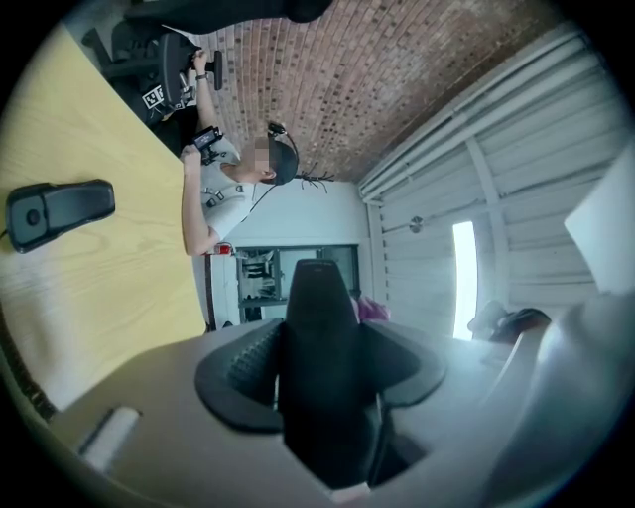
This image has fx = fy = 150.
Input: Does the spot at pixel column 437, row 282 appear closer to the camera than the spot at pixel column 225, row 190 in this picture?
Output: no
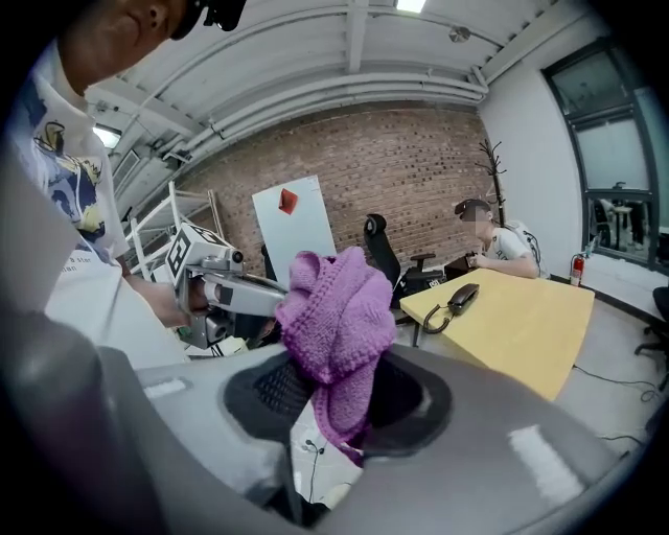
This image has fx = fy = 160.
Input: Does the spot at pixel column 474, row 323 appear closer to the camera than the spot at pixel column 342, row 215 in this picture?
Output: yes
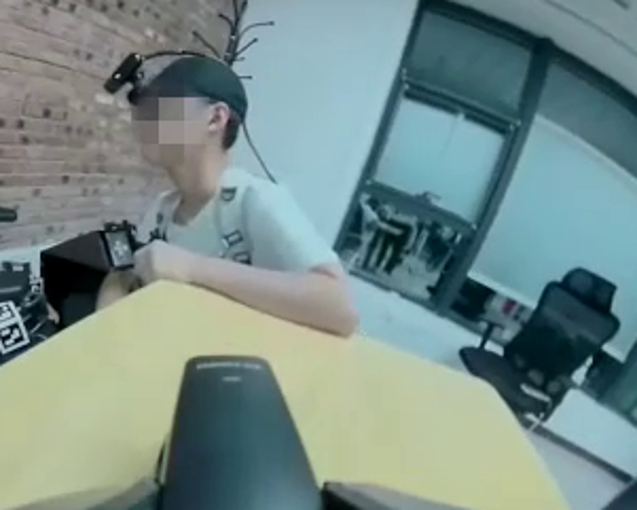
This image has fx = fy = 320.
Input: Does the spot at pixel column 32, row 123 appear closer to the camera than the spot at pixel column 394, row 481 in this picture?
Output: no
